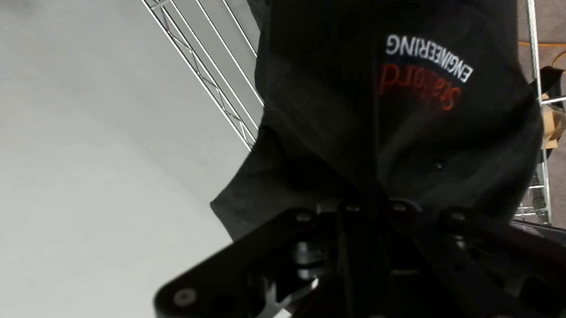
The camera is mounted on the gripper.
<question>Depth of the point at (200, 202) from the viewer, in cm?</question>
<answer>Approximately 76.9 centimeters.</answer>
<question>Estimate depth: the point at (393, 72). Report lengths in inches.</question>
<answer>5.8 inches or so.</answer>
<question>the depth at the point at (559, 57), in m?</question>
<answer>The camera is 1.196 meters from the point at (559, 57).</answer>
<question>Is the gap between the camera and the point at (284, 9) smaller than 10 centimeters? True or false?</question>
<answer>False.</answer>
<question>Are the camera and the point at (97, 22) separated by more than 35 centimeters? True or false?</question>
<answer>True.</answer>
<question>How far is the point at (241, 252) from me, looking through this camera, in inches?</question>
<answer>It's about 4.0 inches away.</answer>
